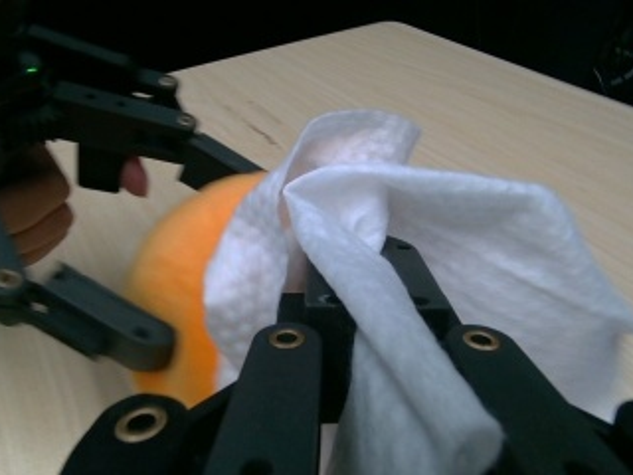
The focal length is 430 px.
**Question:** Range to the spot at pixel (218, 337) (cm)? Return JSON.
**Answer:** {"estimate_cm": 9.8}

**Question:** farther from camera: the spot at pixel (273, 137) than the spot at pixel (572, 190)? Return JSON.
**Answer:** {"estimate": true}

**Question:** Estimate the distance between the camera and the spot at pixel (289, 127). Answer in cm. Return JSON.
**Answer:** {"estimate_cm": 39.6}

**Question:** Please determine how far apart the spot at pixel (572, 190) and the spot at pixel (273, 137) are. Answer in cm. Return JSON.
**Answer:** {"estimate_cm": 24.6}

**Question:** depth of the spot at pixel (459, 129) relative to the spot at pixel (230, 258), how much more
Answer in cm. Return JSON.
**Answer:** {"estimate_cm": 30.1}

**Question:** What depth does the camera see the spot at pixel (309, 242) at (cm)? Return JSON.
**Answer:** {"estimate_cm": 8.7}

